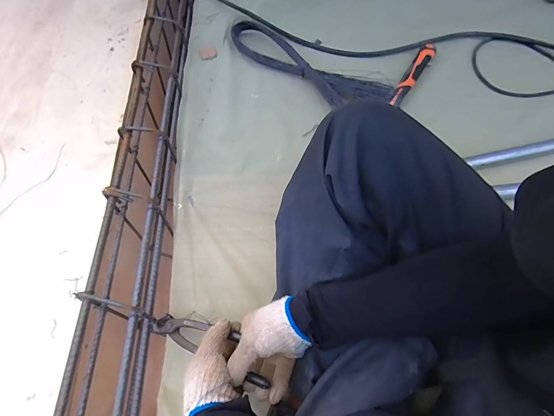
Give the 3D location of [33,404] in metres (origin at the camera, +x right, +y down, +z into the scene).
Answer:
(-0.400, 0.323, 0.523)

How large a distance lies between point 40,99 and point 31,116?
0.051 m

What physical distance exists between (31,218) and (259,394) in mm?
573

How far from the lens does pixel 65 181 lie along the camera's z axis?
2.222 feet

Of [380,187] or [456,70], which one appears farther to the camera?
[456,70]

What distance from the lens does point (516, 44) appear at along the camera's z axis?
33.00 inches

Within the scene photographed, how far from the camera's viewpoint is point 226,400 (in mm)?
379

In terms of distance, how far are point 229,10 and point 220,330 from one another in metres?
0.771

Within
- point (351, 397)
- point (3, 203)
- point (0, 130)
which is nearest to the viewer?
point (351, 397)

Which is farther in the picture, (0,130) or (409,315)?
(0,130)

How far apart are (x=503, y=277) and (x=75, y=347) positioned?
556 mm

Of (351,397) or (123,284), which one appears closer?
(351,397)

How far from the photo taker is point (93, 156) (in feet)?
2.281

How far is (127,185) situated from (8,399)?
411 mm

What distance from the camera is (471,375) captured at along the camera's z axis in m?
0.364

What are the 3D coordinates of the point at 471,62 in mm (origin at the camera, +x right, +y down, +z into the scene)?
(474, -354, 775)

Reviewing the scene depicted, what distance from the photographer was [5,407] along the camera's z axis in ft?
1.709

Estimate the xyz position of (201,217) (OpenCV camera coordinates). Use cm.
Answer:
(-15.1, 1.9, 64.1)

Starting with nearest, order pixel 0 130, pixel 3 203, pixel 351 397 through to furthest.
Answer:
pixel 351 397
pixel 3 203
pixel 0 130

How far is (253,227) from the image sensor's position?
62.5 centimetres

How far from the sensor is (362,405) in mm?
374

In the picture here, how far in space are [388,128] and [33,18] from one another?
3.564 ft

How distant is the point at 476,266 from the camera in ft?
1.202
